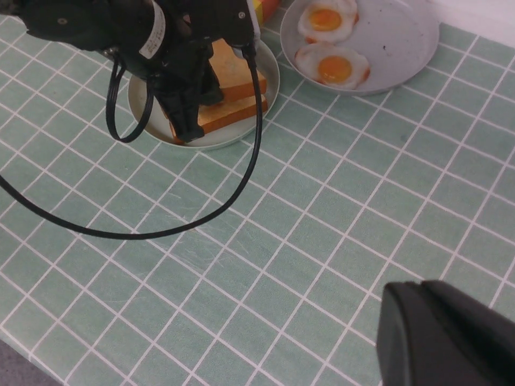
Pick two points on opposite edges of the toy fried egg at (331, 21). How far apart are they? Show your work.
Real size ≈ 7.2 cm
Edge pixels: (299, 21), (357, 21)
Size in the image = 357 - 299 = 58 px
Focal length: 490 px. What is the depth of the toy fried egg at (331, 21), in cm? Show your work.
Distance = focal length · real size / size in the image = 490 · 7.2 / 58 = 60.8 cm
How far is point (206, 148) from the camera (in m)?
0.56
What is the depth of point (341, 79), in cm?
57.8
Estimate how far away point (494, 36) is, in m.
0.59
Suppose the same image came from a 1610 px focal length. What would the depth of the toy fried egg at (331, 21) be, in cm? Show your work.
Distance = focal length · real size / size in the image = 1610 · 7.2 / 58 = 199.9 cm
